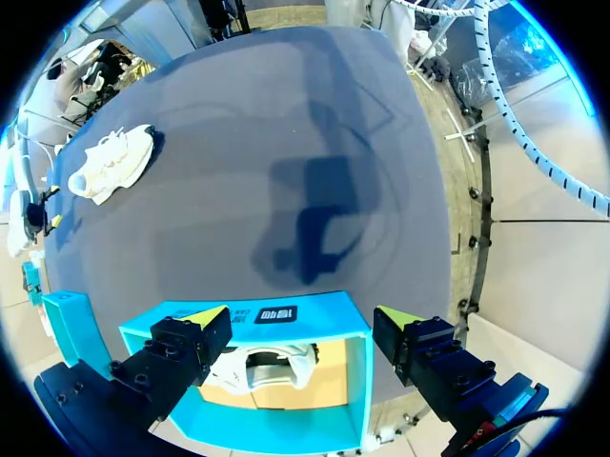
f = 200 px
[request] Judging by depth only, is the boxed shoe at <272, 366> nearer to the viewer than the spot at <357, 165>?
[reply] yep
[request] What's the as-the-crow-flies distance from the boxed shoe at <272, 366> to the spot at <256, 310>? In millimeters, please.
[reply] 104 mm
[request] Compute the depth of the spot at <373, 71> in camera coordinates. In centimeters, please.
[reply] 32.1 cm
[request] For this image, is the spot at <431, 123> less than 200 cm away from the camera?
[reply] yep
